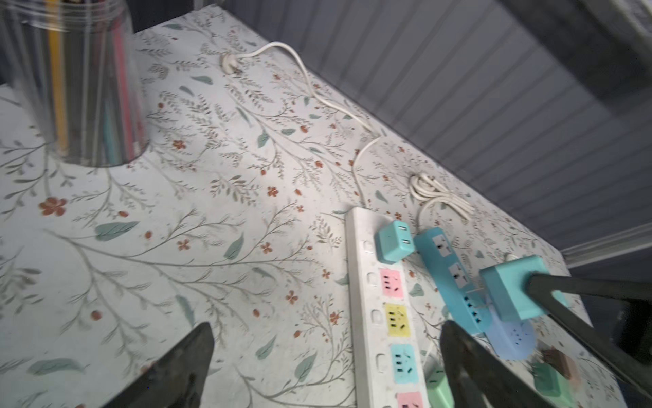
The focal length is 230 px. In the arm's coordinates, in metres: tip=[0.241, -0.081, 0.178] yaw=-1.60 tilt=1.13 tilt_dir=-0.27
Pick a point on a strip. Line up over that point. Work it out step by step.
Strip: at (363, 269)
Spot straight below the gripper: (245, 360)
Gap right in the picture ≈ 0.124 m
Gap up in the picture ≈ 0.092 m
Picture right, in the arm's axes = (cos(yaw), sin(yaw)) = (cos(-1.60), sin(-1.60)) = (-0.029, -1.000)
Picture up, in the arm's axes = (-sin(yaw), cos(yaw)) = (1.000, -0.029)
Move = gap right · picture right + gap up · picture up = 0.124 · (-0.029, -1.000) + 0.092 · (1.000, -0.029) = (0.088, -0.127) m
New position = tip + move = (0.241, -0.081) + (0.088, -0.127) = (0.329, -0.208) m
Distance to move = √(0.088² + (-0.127)²) = 0.155 m
Already lined up (within 0.02 m)? 0.155 ≥ 0.02, so no
